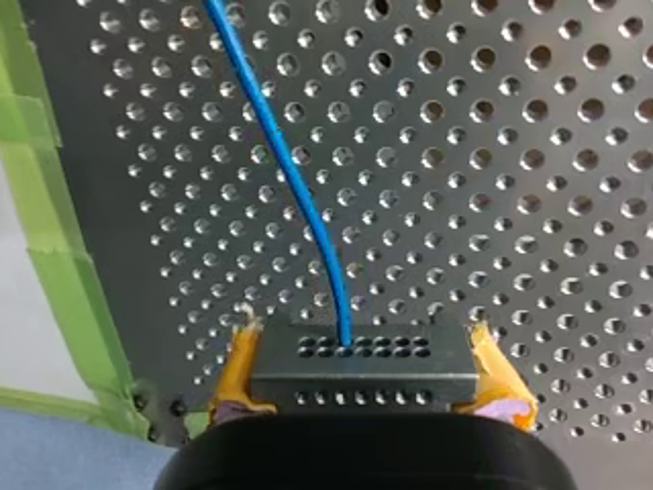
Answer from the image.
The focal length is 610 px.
How far away does point [486, 429] sit from the point where this was shot?
8.0cm
What's the distance from my viewpoint to point [443, 39]?
23.4cm
Would point [203, 99] be more than 60cm from the camera in this shot? Yes or no?
No
distance camera point [145, 227]
33.1cm
